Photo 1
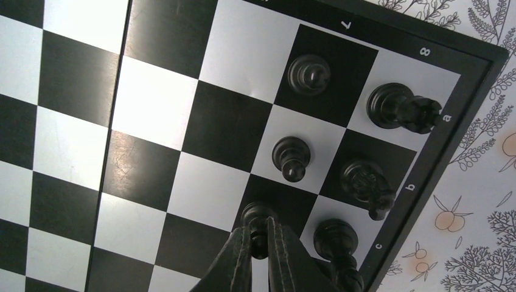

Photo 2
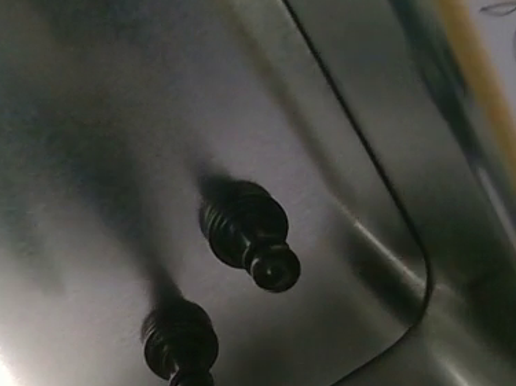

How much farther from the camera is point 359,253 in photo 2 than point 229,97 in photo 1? 2.6cm.
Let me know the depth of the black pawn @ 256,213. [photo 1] 11.3cm.
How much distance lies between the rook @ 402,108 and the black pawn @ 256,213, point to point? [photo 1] 6.9cm.
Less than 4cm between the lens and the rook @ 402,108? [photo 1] No.
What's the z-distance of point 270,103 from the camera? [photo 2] 11.6cm.
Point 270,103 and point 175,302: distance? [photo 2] 4.5cm.
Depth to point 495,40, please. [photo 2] 12.9cm.
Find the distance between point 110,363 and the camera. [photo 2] 12.4cm.
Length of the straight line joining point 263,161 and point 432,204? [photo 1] 9.0cm.
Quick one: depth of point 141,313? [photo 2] 12.2cm.
